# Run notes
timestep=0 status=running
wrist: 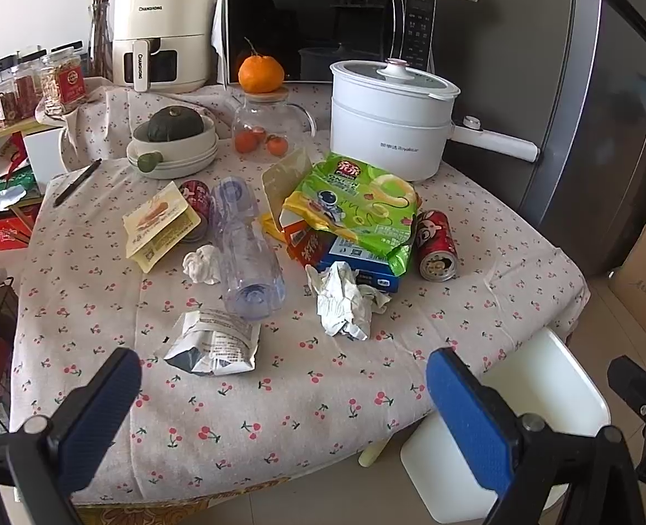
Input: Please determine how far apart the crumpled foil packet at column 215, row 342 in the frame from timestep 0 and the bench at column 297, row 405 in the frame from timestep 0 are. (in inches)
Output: 3.5 inches
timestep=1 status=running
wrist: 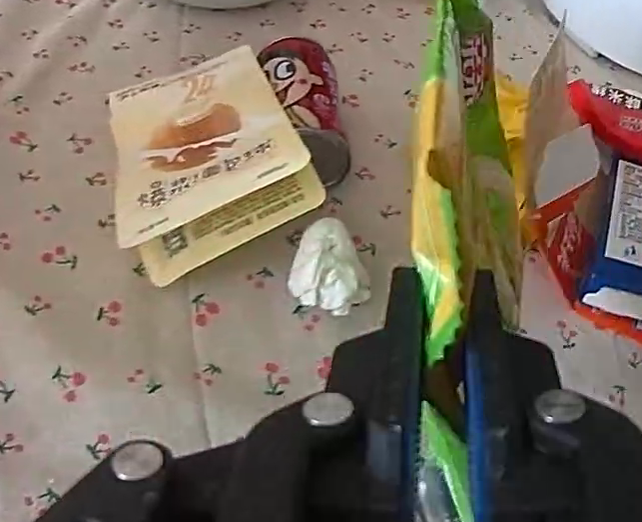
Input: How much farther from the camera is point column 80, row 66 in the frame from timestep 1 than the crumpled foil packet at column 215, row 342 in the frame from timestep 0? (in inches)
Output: 3.8 inches
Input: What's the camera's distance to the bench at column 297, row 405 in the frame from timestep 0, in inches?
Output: 10.6 inches
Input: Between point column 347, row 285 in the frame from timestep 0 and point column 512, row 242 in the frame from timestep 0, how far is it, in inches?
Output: 13.1 inches
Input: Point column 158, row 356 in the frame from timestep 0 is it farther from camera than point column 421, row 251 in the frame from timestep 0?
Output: no
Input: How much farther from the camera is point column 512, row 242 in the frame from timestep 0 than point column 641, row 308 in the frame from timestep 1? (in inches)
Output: 7.3 inches
